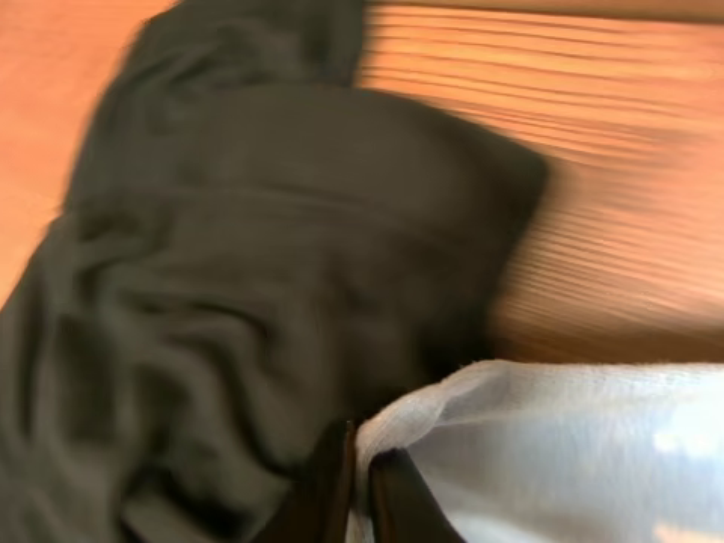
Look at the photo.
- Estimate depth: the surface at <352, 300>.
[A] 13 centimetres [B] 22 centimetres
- B
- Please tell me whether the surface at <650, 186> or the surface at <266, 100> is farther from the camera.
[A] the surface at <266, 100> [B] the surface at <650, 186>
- A
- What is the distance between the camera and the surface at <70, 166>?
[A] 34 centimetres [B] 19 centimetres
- A
